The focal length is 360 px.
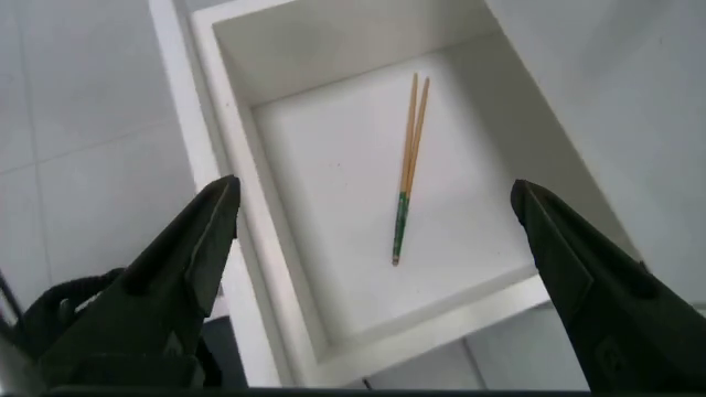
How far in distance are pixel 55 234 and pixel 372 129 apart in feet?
2.603

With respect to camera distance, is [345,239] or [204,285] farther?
[345,239]

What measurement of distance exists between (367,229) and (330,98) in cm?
17.3

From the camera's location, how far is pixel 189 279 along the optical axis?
0.284ft

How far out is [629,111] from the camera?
0.193 metres

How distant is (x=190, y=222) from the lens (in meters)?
0.099

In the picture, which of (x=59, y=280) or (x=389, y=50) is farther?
(x=59, y=280)

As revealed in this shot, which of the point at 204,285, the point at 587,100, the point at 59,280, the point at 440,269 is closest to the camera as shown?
the point at 204,285

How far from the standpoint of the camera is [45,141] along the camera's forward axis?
2.873ft

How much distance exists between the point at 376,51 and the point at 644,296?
38.8cm

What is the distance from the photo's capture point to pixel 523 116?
45.3 centimetres

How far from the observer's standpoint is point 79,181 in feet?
2.762

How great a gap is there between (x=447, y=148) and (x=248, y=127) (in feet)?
0.771

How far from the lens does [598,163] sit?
223mm

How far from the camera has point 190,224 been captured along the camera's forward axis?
98mm

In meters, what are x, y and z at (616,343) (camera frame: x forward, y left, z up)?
(0.077, -0.057, -0.031)

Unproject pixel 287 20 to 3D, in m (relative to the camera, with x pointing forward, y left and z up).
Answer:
(0.333, 0.059, 0.164)

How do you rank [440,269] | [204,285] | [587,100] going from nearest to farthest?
[204,285]
[587,100]
[440,269]

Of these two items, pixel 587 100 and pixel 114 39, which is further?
pixel 114 39

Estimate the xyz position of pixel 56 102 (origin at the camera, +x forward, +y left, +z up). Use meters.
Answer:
(0.908, 0.742, 0.241)

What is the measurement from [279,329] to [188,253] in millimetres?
164

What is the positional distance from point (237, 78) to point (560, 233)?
0.356m

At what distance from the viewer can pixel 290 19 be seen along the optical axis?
0.334 m
